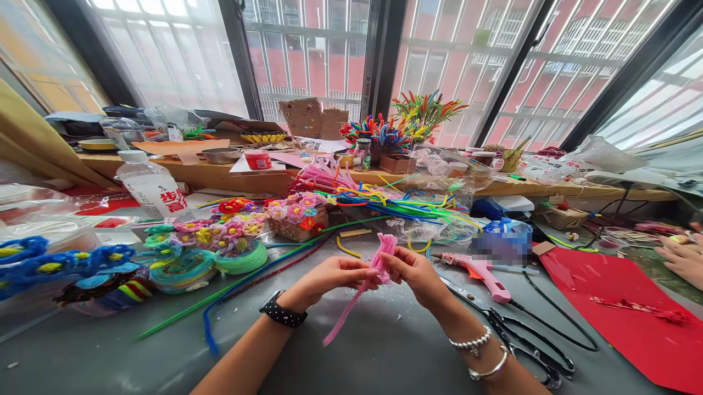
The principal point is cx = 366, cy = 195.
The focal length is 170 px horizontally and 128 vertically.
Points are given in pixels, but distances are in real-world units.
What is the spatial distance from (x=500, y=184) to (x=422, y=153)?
0.314 m

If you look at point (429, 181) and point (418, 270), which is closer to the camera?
point (418, 270)

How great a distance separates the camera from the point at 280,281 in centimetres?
29.8

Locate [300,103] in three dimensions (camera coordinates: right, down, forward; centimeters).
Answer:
(-36.9, -68.3, 97.2)

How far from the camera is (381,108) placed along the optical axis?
0.962 metres

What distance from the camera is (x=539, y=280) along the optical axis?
0.358 meters

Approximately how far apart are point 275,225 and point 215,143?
47.3 cm

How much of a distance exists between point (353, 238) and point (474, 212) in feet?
1.538

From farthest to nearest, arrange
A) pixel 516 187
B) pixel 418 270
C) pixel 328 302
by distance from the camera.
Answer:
pixel 516 187
pixel 328 302
pixel 418 270

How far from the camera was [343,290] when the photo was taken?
0.975 feet

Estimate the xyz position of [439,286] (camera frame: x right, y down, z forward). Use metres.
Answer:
(0.092, 0.155, 0.221)

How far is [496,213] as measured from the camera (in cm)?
57.1

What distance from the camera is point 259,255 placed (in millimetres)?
313

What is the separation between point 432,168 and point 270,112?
1035mm

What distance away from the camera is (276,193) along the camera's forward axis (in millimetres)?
643

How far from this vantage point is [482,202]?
0.624 meters

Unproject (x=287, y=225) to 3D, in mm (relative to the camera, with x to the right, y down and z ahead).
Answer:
(-173, 90, 378)

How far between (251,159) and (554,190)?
970 mm

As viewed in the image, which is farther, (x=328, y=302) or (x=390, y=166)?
(x=390, y=166)

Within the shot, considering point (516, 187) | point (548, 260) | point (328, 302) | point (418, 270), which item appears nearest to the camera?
point (418, 270)

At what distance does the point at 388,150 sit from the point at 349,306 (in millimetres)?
608

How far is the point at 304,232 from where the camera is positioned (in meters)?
0.383
